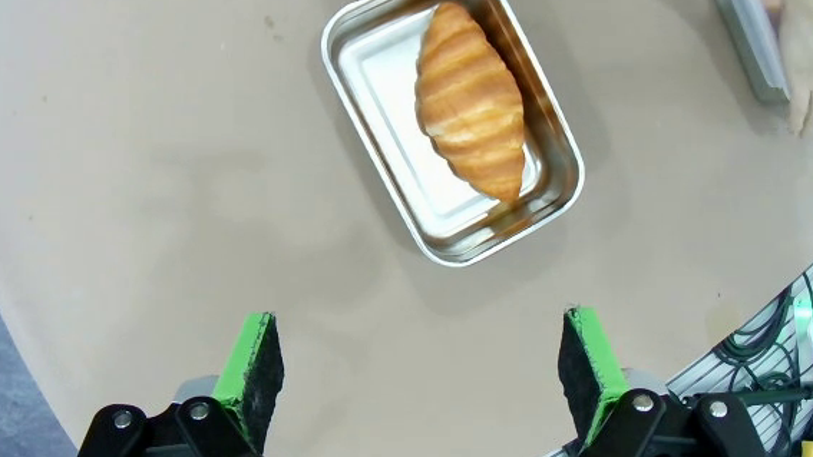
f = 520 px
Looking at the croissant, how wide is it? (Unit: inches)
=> I'd estimate 2.8 in.
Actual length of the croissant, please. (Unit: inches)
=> Around 4.9 in long.
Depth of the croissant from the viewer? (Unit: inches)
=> It's roughly 13.3 in from the lens.
